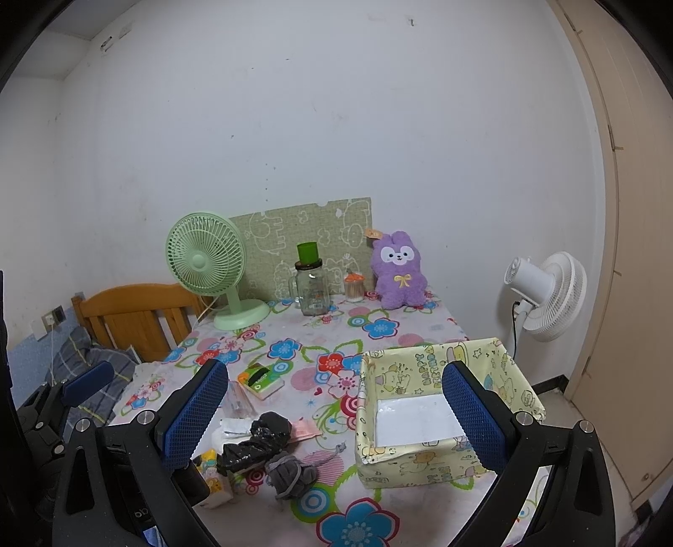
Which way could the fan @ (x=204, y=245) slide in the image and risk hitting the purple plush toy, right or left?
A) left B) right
B) right
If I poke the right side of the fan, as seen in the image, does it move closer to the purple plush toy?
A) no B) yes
A) no
